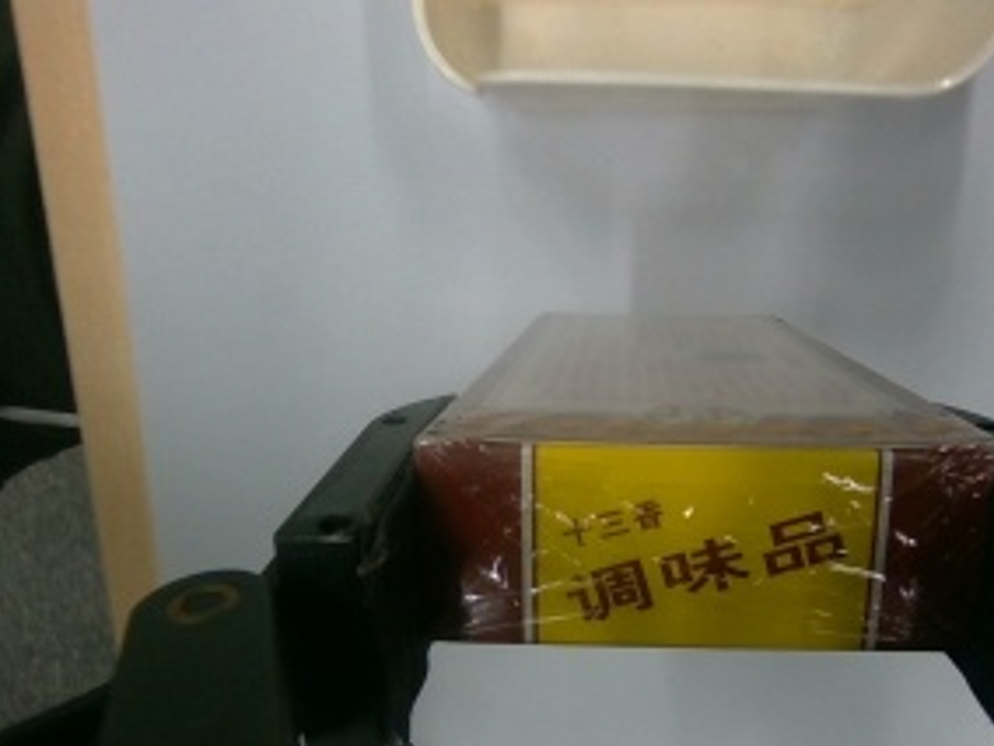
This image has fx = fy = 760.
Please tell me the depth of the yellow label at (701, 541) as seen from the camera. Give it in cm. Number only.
8
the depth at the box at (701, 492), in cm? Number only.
8
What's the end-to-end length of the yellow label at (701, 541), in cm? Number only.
4
